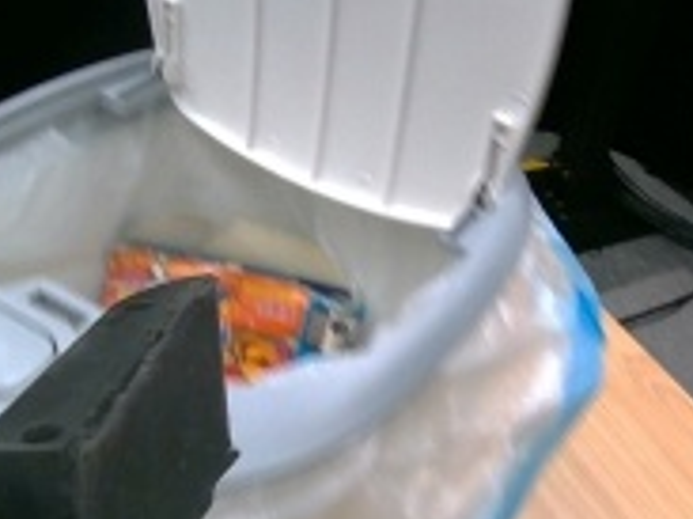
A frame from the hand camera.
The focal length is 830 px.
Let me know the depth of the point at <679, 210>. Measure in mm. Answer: 1752 mm
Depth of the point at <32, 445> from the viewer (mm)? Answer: 67 mm
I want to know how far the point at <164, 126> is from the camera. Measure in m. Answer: 0.354 m
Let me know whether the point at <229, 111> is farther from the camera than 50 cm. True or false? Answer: False
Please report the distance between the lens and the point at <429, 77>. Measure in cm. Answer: 28.0 cm
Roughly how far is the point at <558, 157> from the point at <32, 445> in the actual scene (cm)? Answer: 178.8 cm
